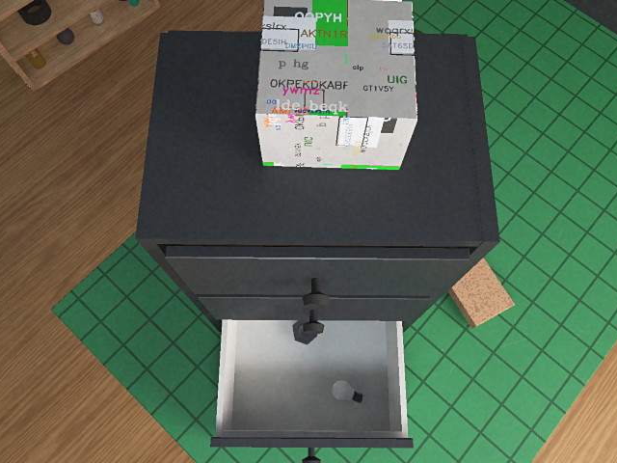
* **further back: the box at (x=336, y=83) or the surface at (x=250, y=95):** The surface at (x=250, y=95)
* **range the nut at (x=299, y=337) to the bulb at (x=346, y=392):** 12 cm
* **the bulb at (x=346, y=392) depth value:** 85 cm
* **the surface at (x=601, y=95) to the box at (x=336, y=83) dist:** 90 cm
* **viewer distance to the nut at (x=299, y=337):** 89 cm
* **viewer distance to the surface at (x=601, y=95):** 110 cm
